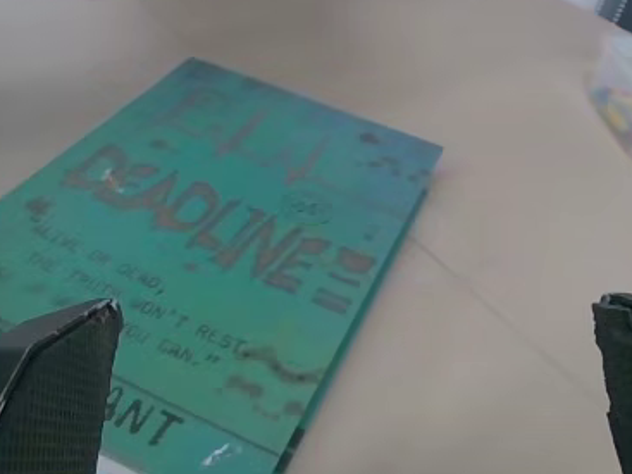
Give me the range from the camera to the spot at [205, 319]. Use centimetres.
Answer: 25.7 centimeters.
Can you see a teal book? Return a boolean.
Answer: True
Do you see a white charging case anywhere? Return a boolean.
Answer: False
